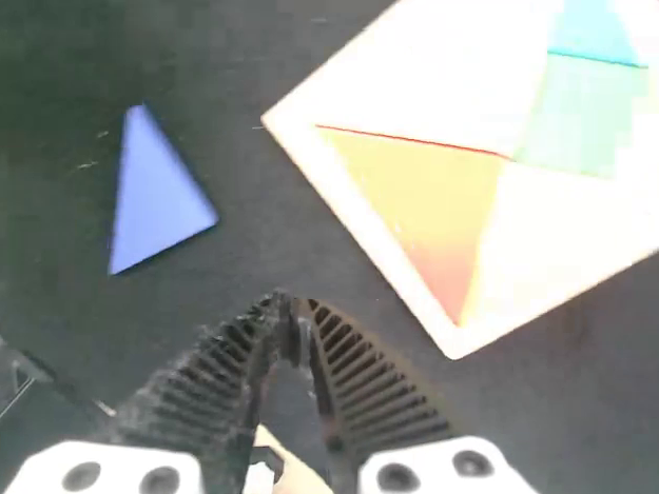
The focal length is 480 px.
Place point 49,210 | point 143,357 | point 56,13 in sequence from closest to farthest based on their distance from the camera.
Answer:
point 56,13, point 49,210, point 143,357

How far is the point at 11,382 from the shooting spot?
205 millimetres

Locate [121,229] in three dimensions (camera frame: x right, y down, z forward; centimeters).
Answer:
(-7.8, -0.7, 17.9)

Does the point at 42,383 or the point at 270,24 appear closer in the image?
the point at 270,24

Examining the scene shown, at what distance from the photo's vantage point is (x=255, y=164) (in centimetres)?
17.3

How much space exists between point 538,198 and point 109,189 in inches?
6.29

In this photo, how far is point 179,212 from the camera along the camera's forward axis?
0.580ft

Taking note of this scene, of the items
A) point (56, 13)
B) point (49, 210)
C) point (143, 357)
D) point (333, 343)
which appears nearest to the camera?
point (333, 343)

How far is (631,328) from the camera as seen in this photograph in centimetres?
20.7

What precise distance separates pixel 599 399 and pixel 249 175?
0.186 m

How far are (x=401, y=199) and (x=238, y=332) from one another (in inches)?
3.64

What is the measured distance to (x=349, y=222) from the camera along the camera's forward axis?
7.21 inches

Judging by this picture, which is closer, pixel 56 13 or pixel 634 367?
pixel 56 13

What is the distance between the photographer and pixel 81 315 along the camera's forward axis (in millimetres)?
195

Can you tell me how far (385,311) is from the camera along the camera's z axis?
0.655 feet

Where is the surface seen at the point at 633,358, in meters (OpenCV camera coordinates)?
(0.133, 0.049, 0.213)

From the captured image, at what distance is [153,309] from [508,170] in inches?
5.86

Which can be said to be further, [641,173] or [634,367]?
[634,367]

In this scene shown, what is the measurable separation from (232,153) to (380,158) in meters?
0.053

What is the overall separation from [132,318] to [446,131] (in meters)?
0.144

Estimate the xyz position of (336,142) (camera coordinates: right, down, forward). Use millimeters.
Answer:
(3, -37, 171)

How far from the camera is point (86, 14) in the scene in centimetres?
15.1

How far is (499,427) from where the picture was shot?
0.741ft
